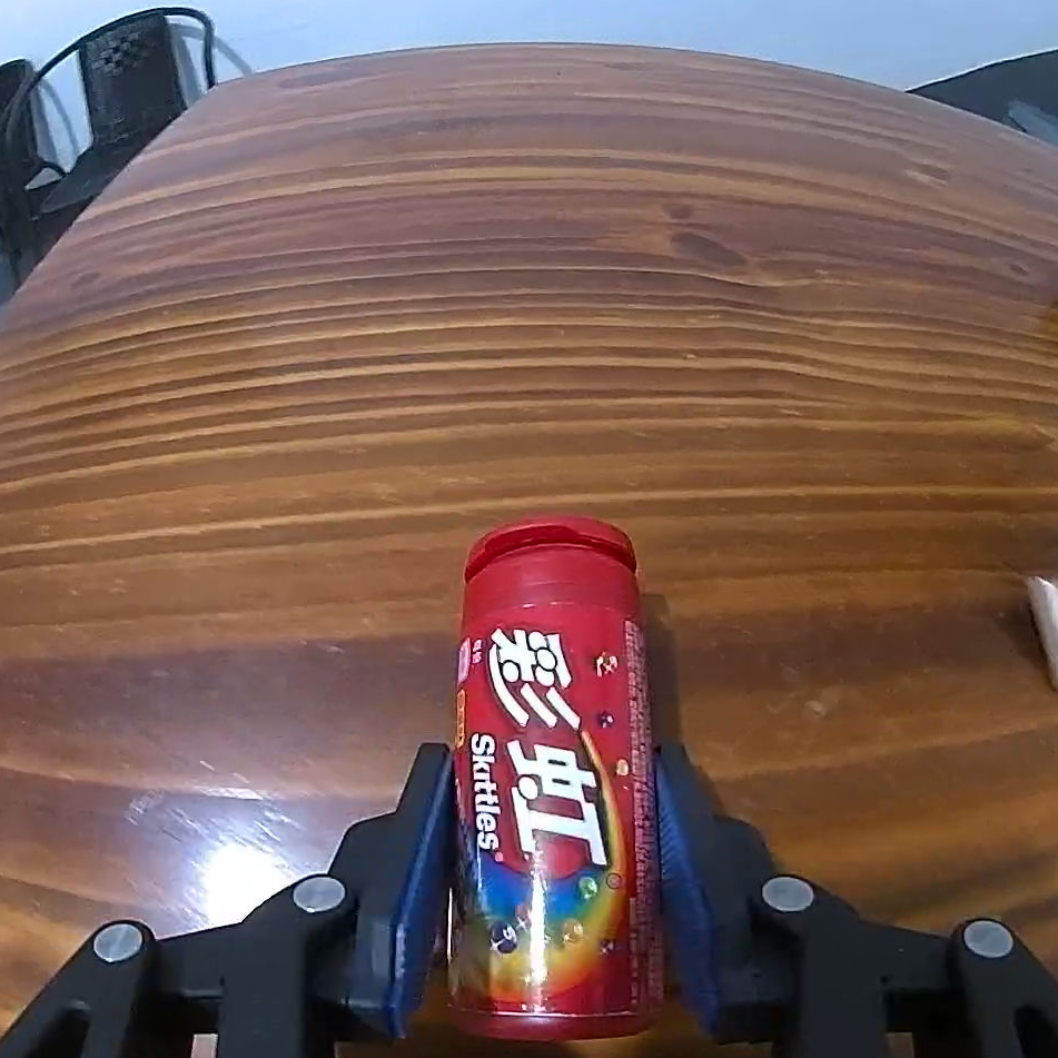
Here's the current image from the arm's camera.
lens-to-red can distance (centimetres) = 8.8
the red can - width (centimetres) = 2.9
